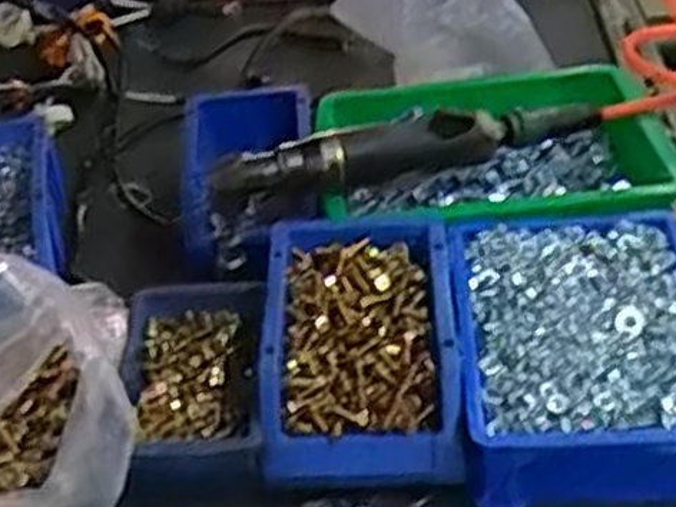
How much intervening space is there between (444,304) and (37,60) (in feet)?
1.930

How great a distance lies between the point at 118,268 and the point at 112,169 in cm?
10.0

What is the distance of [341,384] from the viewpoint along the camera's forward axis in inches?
23.66

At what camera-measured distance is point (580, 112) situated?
767 millimetres

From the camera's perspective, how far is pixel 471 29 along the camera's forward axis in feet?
2.705

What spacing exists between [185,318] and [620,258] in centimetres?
28.3

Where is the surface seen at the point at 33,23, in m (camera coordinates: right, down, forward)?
(-0.294, -0.222, 0.980)

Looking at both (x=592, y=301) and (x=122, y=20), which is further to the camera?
(x=122, y=20)

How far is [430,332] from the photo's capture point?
604mm

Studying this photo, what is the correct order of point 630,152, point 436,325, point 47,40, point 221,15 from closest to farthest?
point 436,325 → point 630,152 → point 47,40 → point 221,15

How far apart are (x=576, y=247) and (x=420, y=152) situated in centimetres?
12.8

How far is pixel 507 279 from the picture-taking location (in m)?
0.646

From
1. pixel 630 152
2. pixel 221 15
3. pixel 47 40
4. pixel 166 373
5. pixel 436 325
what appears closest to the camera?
pixel 436 325

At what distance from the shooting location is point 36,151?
0.812 m

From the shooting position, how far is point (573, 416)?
55.5 centimetres

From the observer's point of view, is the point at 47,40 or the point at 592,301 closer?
the point at 592,301

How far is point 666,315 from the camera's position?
61.0 centimetres

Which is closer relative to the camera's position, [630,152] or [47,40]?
[630,152]

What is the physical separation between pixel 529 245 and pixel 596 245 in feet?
0.140

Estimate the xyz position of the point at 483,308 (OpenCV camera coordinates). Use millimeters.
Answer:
(87, 33, 623)

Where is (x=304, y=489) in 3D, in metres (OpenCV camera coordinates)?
(-0.019, 0.132, 0.576)

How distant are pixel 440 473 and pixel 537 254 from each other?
167 millimetres

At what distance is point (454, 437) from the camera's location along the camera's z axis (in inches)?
22.53
